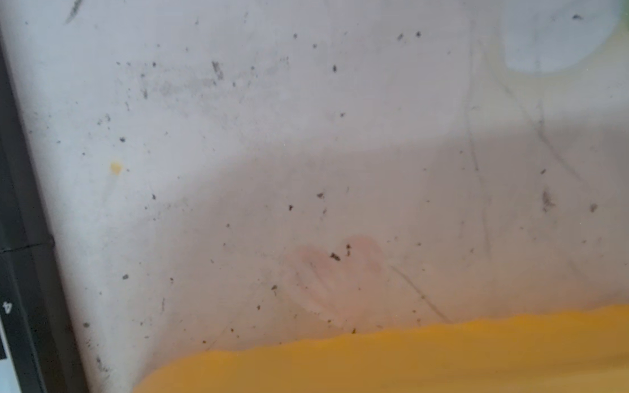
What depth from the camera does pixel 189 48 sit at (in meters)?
0.132

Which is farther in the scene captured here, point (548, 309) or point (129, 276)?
point (548, 309)

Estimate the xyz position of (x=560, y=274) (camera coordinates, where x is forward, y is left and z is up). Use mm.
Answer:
(152, -89, -29)

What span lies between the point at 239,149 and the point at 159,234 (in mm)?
40

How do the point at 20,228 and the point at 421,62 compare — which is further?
the point at 421,62

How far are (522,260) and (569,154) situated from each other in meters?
0.038

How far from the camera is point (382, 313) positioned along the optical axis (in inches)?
5.60

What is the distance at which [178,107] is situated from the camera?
0.131m

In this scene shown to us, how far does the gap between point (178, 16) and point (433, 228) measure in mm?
111

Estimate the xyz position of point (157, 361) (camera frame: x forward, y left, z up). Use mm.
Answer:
(129, 59, -58)

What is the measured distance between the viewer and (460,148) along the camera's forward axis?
14.6cm

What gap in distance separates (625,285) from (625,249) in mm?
13

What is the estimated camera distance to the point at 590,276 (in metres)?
0.154

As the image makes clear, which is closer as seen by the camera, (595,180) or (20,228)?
(20,228)

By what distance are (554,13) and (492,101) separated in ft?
0.105

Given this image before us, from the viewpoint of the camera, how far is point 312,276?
0.138 m

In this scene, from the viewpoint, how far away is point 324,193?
139 millimetres

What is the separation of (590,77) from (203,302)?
0.504 ft

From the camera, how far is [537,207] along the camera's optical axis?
15.1 centimetres

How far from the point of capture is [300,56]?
13.8 centimetres

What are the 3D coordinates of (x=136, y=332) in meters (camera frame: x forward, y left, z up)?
(0.128, 0.066, -0.047)
